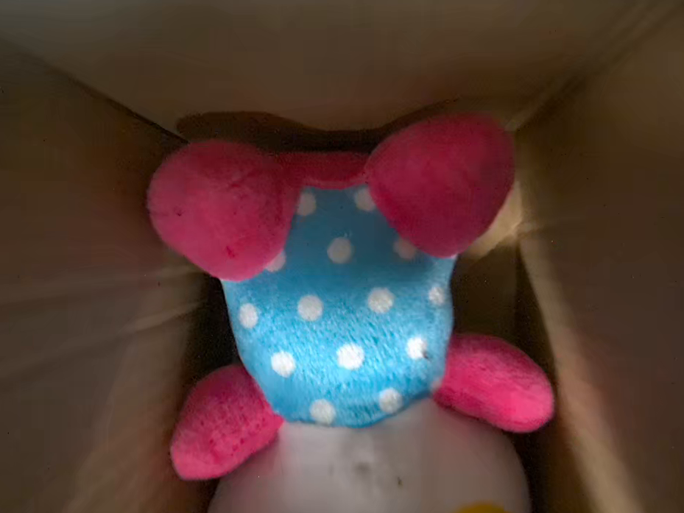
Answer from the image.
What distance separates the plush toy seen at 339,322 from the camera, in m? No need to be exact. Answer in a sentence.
Seen from the camera, the plush toy seen at 339,322 lies at a depth of 0.15 m.

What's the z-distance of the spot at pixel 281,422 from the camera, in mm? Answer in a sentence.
The z-distance from the camera to the spot at pixel 281,422 is 158 mm.

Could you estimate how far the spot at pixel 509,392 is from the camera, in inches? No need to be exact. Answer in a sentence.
In this image, the depth of the spot at pixel 509,392 is roughly 6 in.

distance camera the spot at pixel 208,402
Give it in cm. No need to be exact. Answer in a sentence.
From the viewpoint of this photo, the spot at pixel 208,402 is 16 cm away.

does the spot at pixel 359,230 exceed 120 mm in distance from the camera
yes

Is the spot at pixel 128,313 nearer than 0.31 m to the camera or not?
yes

